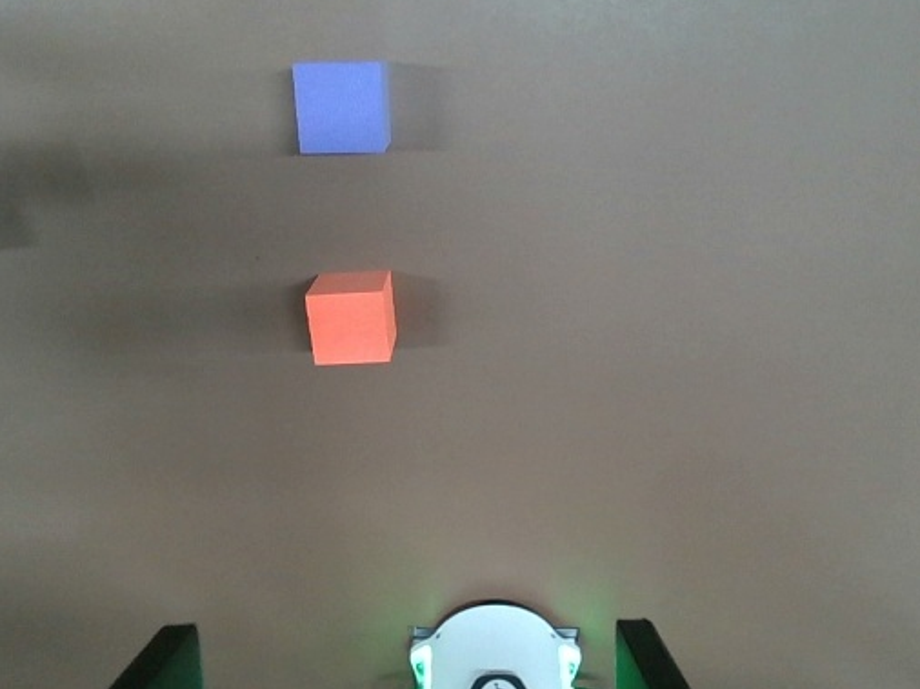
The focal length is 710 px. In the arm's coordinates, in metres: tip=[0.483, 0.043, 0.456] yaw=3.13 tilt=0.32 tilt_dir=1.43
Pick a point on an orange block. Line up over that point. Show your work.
Orange block: at (351, 319)
Spot straight below the gripper: (460, 214)
Gap right in the image ≈ -0.084 m
Gap up in the image ≈ -0.070 m
Image right, in the arm's axes = (cos(yaw), sin(yaw)) = (cos(3.13), sin(3.13)) = (-1.000, 0.012)
Image up, in the arm's axes = (-sin(yaw), cos(yaw)) = (-0.012, -1.000)
Move = gap right × image right + gap up × image up = -0.084 × (-1.000, 0.012) + (-0.070) × (-0.012, -1.000) = (0.085, 0.069) m
Goal = tip + move = (0.483, 0.043) + (0.085, 0.069) = (0.568, 0.112) m
Length of the move = √(0.085² + 0.069²) = 0.109 m
Lined up before the move (within 0.02 m)? 0.109 ≥ 0.02, so no
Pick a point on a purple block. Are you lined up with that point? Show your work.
Purple block: at (340, 108)
Spot straight below the gripper: (460, 214)
Gap right in the image ≈ -0.080 m
Gap up in the image ≈ 0.087 m
Image right, in the arm's axes = (cos(yaw), sin(yaw)) = (cos(3.13), sin(3.13)) = (-1.000, 0.012)
Image up, in the arm's axes = (-sin(yaw), cos(yaw)) = (-0.012, -1.000)
Move = gap right × image right + gap up × image up = -0.080 × (-1.000, 0.012) + 0.087 × (-0.012, -1.000) = (0.079, -0.088) m
Goal = tip + move = (0.483, 0.043) + (0.079, -0.088) = (0.562, -0.045) m
Length of the move = √(0.079² + (-0.088)²) = 0.118 m
Lined up (within 0.02 m)? 0.118 ≥ 0.02, so no
